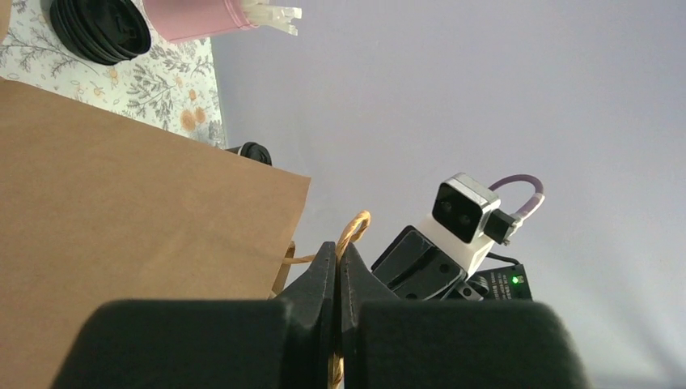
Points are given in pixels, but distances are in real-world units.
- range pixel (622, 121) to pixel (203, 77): 80.9 centimetres
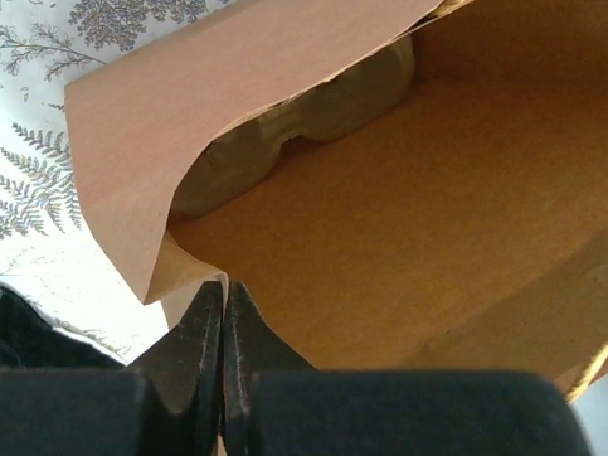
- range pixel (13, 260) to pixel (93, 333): 8.9 centimetres
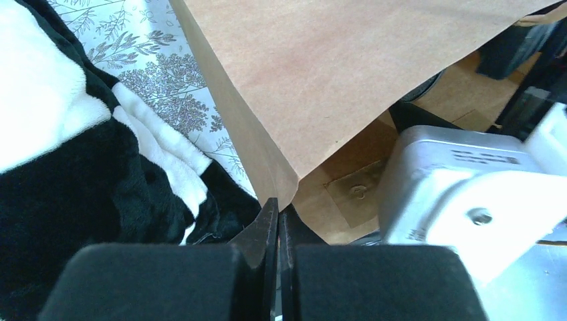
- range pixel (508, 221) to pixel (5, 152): 26.4 centimetres
